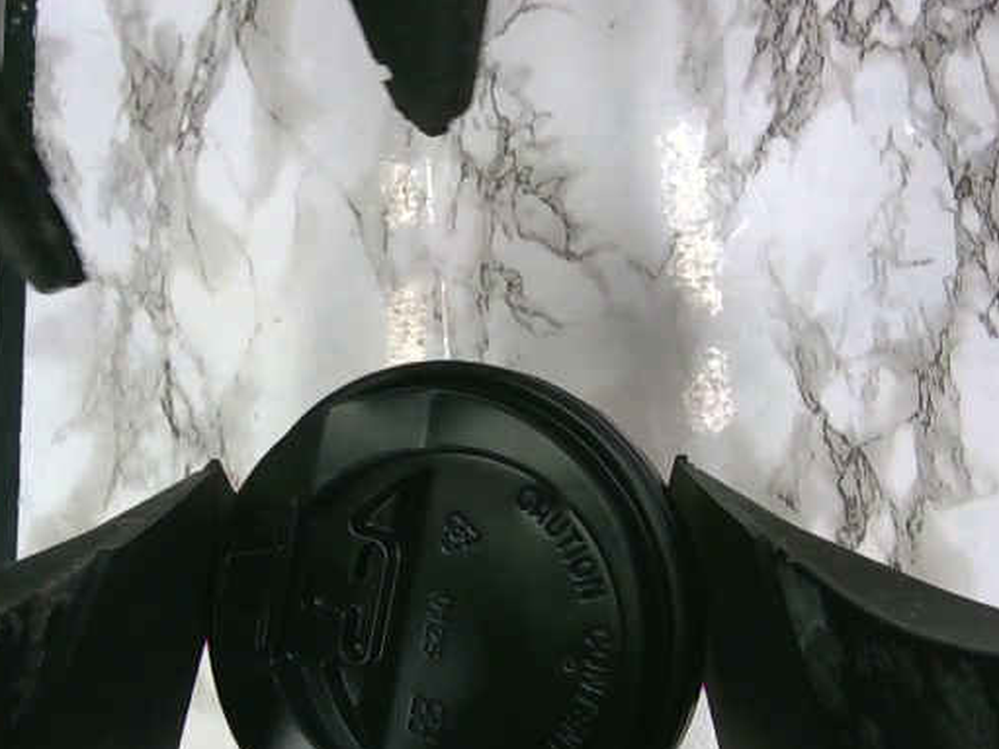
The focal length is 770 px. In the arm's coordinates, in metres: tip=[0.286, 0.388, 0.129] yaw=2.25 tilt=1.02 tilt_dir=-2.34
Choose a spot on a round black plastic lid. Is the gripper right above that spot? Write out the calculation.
Round black plastic lid: pixel (456, 609)
Spot straight below the gripper: (447, 490)
Gap right in the picture ≈ 0.006 m
Gap up in the picture ≈ -0.019 m
Picture right, in the arm's axes = (cos(yaw), sin(yaw)) = (cos(2.25), sin(2.25)) = (-0.628, 0.778)
Picture up, in the arm's axes = (-sin(yaw), cos(yaw)) = (-0.778, -0.628)
Move = gap right × picture right + gap up × picture up = 0.006 × (-0.628, 0.778) + (-0.019) × (-0.778, -0.628) = (0.011, 0.017) m
Goal = tip + move = (0.286, 0.388) + (0.011, 0.017) = (0.297, 0.405) m
Length of the move = √(0.011² + 0.017²) = 0.02025 m
Lined up (within 0.02 m)? 0.02025 ≥ 0.02, so no
